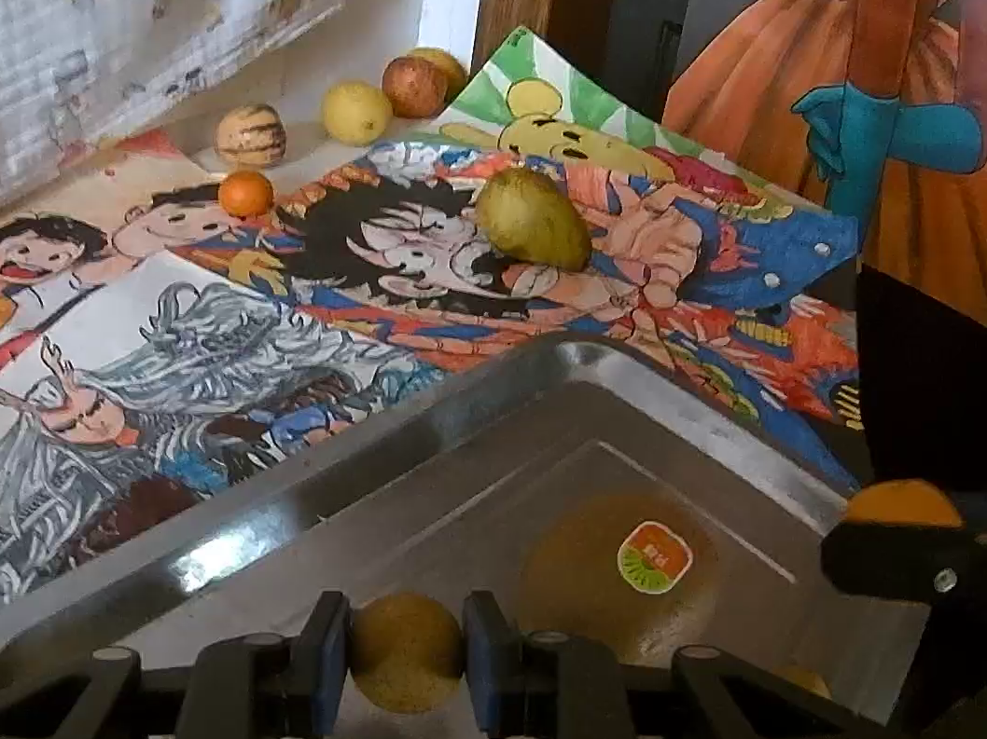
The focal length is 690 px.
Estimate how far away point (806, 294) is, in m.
0.383
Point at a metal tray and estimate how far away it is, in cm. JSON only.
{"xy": [251, 532], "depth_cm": 21.5}
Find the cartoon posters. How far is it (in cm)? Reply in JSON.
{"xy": [46, 355], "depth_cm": 28.3}
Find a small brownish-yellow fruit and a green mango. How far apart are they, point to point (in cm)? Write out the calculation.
Small brownish-yellow fruit: pixel (405, 653), depth ≈ 13.5 cm
Green mango: pixel (533, 220), depth ≈ 37.4 cm
Gap in the image plane ≈ 18.4 cm
Depth gap = 37.4 − 13.5 = 23.9 cm
Distance = √(gap in the image plane² + depth gap²) = √(18.4² + 23.9²) = 30.2 cm
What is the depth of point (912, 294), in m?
0.713
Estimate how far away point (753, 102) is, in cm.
71.5
